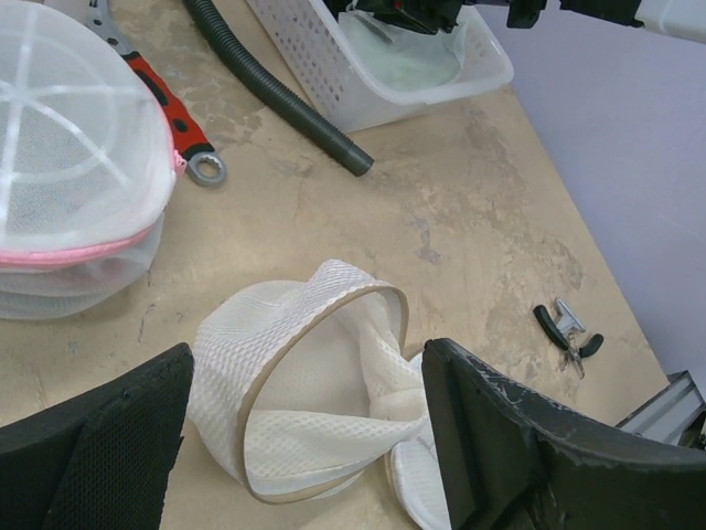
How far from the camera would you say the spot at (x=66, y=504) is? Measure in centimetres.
7.8
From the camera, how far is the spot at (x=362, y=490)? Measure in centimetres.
35.5
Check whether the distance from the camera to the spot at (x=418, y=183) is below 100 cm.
yes
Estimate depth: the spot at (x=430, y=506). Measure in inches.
14.5
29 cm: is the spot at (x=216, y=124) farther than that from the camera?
yes
